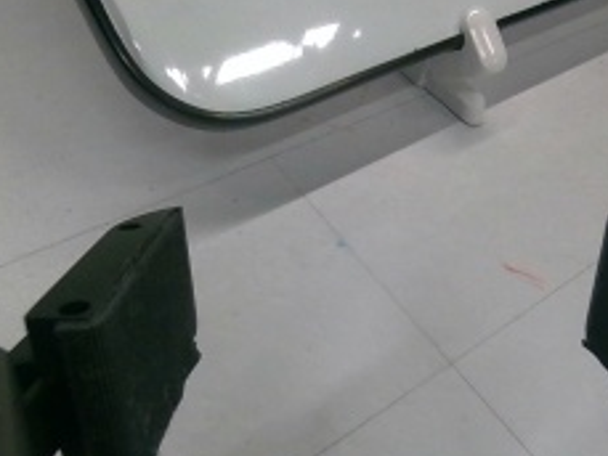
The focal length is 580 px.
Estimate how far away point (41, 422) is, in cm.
7.4
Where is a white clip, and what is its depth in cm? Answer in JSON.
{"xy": [450, 75], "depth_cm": 20.9}
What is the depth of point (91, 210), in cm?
17.3
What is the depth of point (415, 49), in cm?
18.4
